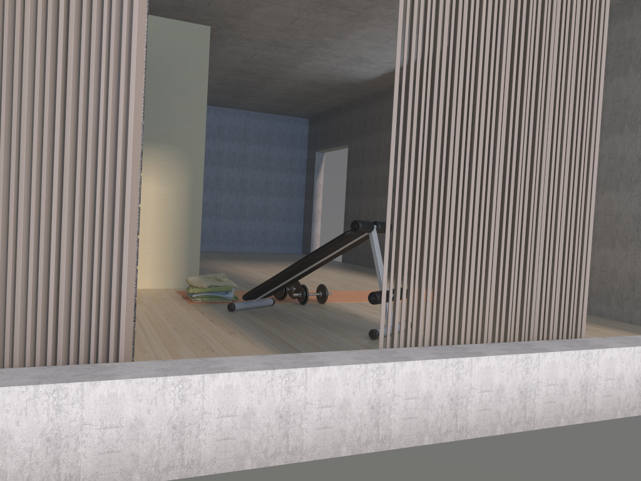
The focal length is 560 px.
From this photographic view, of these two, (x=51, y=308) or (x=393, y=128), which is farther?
(x=393, y=128)

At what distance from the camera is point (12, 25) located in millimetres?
1602

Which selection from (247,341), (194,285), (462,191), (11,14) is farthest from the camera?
(194,285)

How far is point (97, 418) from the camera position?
1.55m

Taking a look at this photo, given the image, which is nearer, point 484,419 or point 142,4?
point 142,4

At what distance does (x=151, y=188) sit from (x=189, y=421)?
3.85m

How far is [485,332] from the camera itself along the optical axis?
7.71 feet

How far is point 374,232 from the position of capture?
376cm

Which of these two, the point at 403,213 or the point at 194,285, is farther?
the point at 194,285

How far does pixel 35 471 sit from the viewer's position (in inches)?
58.7

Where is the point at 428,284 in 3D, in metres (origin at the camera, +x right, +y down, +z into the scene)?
(0.43, 0.17, 2.22)

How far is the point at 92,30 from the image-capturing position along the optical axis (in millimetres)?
1675

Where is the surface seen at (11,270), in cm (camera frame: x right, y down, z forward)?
(-90, 9, 162)

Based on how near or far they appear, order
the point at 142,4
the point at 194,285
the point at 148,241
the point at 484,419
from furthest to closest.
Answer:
the point at 148,241 > the point at 194,285 > the point at 484,419 > the point at 142,4

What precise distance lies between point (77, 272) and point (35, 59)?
64 cm

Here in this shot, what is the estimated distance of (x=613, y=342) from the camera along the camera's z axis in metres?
2.49

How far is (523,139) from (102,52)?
5.50 feet

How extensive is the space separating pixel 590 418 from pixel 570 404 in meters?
0.14

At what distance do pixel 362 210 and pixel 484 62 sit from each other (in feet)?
22.5

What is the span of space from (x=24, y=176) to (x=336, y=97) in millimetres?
7993

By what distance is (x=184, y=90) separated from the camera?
17.2ft

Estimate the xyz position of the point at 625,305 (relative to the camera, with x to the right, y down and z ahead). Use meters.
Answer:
(2.60, 0.56, 4.74)

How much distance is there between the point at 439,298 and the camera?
2257 mm
